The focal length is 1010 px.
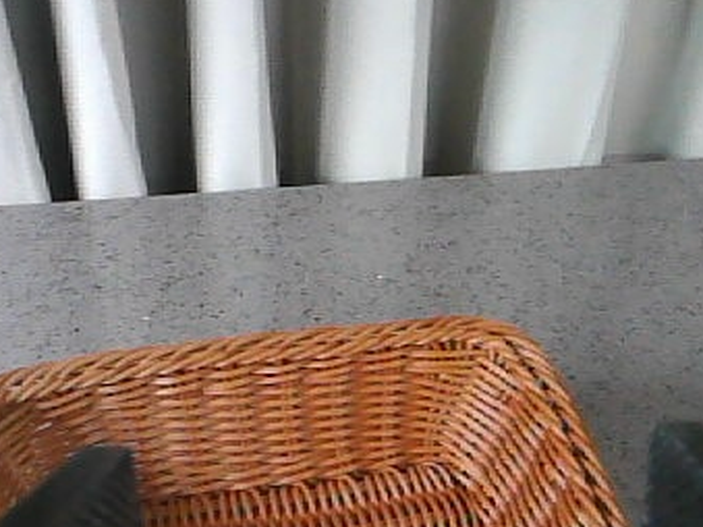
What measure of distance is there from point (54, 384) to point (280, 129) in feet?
0.910

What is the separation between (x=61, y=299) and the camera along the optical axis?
1.839ft

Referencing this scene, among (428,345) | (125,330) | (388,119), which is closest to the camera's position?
(428,345)

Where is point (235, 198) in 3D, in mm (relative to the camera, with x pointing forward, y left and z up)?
(637, 72, 41)

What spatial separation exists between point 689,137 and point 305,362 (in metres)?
0.382

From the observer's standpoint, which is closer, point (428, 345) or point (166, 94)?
point (428, 345)

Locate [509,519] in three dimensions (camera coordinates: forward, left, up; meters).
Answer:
(0.417, -0.065, -0.105)

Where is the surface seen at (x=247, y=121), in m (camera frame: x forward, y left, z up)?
(0.621, 0.063, 0.086)

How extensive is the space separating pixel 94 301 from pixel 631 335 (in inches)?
11.45

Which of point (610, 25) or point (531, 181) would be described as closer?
point (610, 25)

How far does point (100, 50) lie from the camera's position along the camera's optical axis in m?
0.573

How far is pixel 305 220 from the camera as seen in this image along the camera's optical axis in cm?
62.2

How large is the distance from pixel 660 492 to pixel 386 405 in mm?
345

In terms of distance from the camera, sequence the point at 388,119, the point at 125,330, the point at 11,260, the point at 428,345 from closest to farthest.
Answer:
the point at 428,345
the point at 125,330
the point at 11,260
the point at 388,119

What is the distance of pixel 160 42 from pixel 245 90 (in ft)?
0.183

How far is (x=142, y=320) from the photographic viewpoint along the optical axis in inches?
21.59

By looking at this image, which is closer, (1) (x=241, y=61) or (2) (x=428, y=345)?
(2) (x=428, y=345)

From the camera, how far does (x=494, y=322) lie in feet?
1.470

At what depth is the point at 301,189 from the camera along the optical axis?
25.47 inches

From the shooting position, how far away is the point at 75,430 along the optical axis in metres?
0.430

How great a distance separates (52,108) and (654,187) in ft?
1.247

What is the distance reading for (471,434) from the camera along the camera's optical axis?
448 mm

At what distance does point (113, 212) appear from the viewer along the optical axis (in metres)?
0.623
